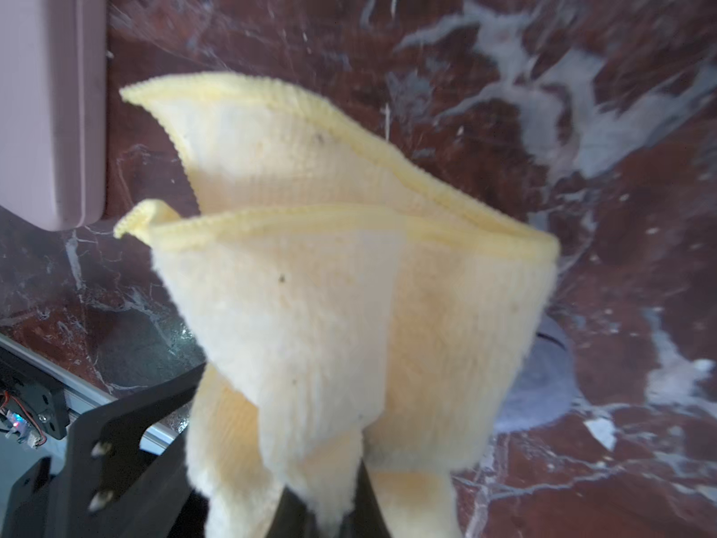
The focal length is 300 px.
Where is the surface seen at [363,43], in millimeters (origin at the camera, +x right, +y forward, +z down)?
(1, 115, -79)

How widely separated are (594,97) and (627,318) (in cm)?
7.7

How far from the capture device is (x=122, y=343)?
0.210 metres

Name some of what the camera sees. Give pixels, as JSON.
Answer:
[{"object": "blue-grey case", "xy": [533, 391]}]

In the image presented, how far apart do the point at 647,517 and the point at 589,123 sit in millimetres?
169

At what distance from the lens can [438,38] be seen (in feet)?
0.362

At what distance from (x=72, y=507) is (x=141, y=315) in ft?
0.409

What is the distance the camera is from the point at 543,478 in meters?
0.162

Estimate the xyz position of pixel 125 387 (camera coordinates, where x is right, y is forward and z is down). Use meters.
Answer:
(-0.191, 0.227, 0.091)

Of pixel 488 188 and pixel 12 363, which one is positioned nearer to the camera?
pixel 488 188

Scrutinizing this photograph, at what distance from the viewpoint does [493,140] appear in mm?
117

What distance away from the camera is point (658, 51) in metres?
0.101

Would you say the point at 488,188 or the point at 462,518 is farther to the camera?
the point at 462,518

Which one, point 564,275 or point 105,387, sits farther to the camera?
point 105,387

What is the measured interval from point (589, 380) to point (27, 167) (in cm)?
28.2

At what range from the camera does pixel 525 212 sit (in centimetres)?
12.3

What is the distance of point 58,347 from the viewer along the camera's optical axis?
0.768 feet

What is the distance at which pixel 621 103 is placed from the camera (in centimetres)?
10.7
